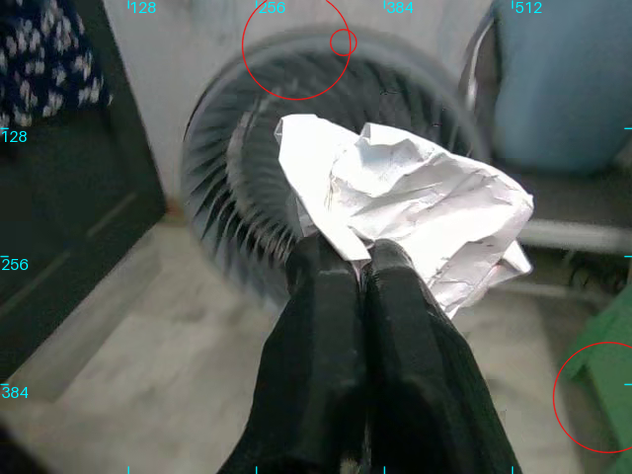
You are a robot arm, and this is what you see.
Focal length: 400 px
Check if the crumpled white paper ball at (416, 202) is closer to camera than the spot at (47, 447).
Yes
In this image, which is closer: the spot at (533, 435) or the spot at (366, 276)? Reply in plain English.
Comparing the spot at (533, 435) and the spot at (366, 276), the smaller distance from the camera belongs to the spot at (366, 276).
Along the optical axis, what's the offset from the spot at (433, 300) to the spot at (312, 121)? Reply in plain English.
The difference in camera distance, the spot at (312, 121) minus the spot at (433, 300), is 4.0 centimeters.
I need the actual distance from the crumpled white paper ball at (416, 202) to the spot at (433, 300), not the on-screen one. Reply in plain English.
The real-world distance between the crumpled white paper ball at (416, 202) and the spot at (433, 300) is approximately 4.5 centimeters.
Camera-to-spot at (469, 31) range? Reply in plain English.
The camera is separated from the spot at (469, 31) by 91.8 centimeters.
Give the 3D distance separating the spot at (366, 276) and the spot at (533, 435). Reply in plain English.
As the crow flies, the spot at (366, 276) to the spot at (533, 435) is 94.7 centimeters.
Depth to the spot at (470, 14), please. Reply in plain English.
The camera's distance to the spot at (470, 14) comes out to 89.8 centimeters.
